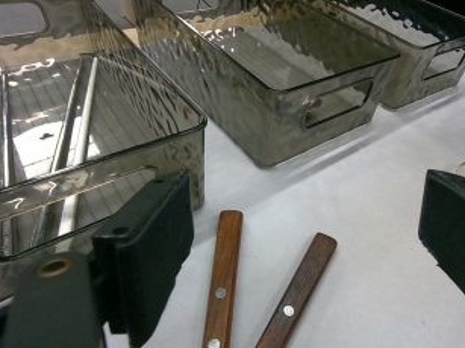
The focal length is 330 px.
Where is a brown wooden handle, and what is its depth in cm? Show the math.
Position in the image: (294, 301)
Edge pixels: (286, 288), (308, 299)
Span in the image = √((308 − 286)² + (299 − 288)²) = 25 px
Actual span ≈ 1.4 cm
Distance = focal length × actual span / span in the image = 330 × 1.4 / 25 = 18.5 cm
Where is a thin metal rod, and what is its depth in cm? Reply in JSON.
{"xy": [59, 159], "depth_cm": 24.9}
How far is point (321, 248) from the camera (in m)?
0.218
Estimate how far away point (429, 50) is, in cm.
33.1
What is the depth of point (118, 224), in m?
0.068
